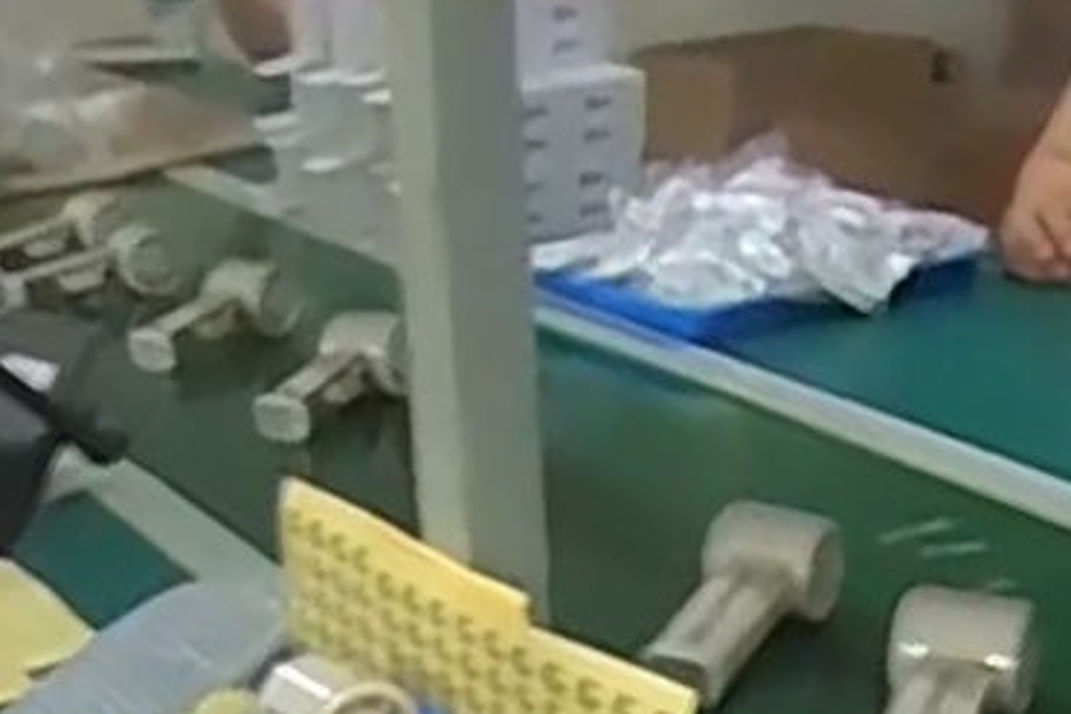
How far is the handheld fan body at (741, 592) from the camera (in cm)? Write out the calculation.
Edge pixels: (810, 513), (706, 706)
Real span ≈ 11.2 cm
Apparent span = √((810 - 706)² + (706 - 513)²) = 219 px
Focal length ≈ 2030 px
Depth = focal length × real span / apparent span = 2030 × 11.2 / 219 = 103.8 cm
